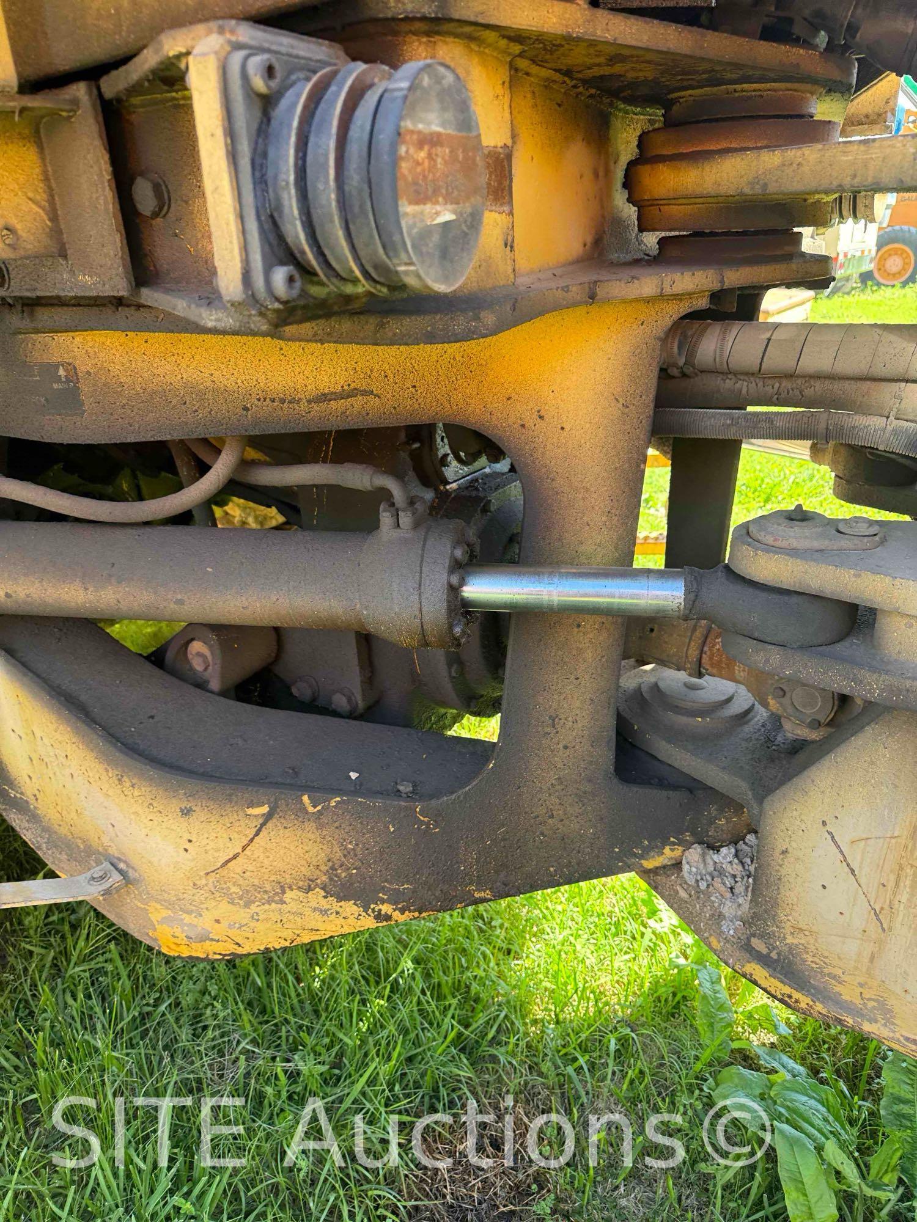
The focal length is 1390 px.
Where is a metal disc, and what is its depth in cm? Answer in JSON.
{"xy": [428, 175], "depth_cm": 120.5}
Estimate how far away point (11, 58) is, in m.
1.292
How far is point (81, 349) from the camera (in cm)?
157.5
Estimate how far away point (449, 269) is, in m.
1.251
